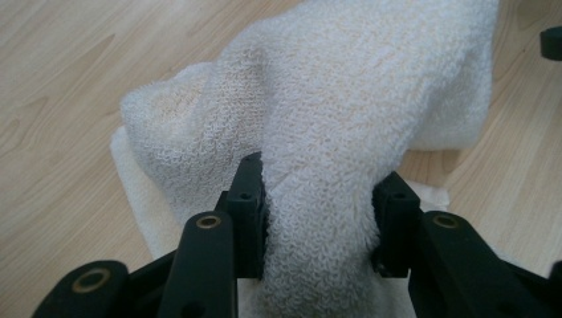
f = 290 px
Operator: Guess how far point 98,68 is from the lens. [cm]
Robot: From the viewpoint of this photo, point 98,68 is 23 cm away.
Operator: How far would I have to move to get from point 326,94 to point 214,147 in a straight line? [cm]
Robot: The actual distance between point 326,94 and point 214,147 is close to 6 cm.
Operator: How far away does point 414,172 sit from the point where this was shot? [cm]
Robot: The distance from the camera to point 414,172 is 20 cm.
